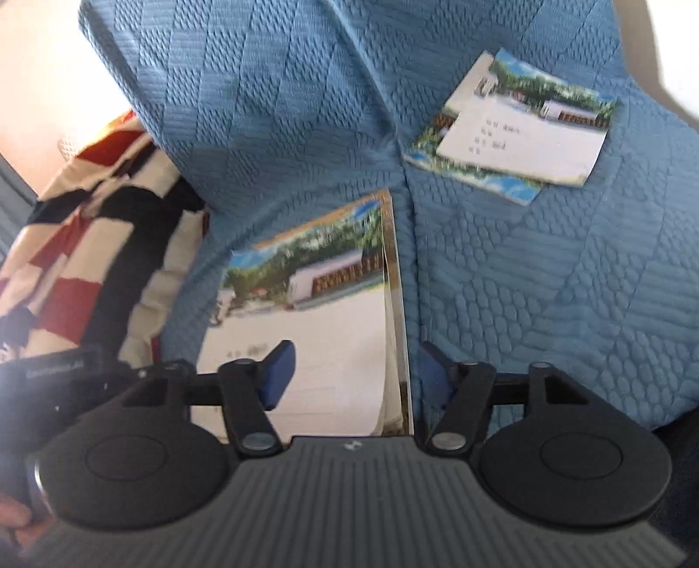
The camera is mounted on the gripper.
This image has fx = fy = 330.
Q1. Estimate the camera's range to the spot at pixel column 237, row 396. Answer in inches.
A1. 2.9 in.

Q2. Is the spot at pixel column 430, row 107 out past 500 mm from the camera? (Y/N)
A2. N.

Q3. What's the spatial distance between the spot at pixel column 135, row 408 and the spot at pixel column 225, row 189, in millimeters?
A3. 479 mm.

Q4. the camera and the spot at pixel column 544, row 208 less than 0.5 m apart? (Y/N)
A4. Y.

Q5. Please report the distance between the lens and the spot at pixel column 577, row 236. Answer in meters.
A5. 0.203 m.

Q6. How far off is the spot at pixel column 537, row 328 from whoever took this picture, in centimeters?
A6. 18.8 cm.

